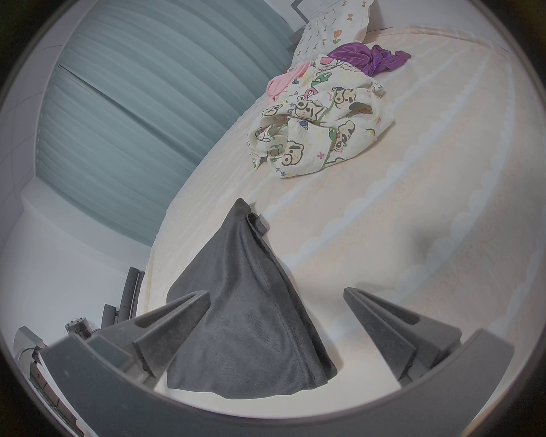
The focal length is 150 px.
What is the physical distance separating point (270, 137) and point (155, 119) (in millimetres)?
1578

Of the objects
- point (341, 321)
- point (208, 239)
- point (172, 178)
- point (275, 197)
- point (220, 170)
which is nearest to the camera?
point (341, 321)

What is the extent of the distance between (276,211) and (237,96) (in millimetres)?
1448

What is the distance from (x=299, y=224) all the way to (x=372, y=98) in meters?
0.171

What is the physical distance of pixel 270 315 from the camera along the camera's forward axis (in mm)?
121

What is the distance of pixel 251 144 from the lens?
24.0 cm

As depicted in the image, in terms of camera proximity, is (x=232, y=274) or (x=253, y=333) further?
(x=232, y=274)

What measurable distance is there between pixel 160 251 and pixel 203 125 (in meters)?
1.179

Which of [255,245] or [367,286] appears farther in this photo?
[255,245]

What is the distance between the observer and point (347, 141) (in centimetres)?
14.3

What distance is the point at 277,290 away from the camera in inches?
5.08

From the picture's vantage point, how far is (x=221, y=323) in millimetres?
149

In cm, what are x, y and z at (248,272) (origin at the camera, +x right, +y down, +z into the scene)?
(-2.8, 6.1, 16.2)

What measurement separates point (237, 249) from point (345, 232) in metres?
0.132

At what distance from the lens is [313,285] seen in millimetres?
122

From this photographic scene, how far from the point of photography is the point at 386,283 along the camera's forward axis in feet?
0.278

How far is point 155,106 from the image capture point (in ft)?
2.999

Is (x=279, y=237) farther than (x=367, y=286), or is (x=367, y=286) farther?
(x=279, y=237)

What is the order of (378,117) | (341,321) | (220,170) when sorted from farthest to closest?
(220,170)
(378,117)
(341,321)

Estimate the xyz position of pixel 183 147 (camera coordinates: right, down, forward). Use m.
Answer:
(-0.906, -0.722, 1.262)

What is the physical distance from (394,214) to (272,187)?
0.168 m

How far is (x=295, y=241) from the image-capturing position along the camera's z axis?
157 millimetres

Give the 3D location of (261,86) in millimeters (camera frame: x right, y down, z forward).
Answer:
(-106, -1210, 1069)
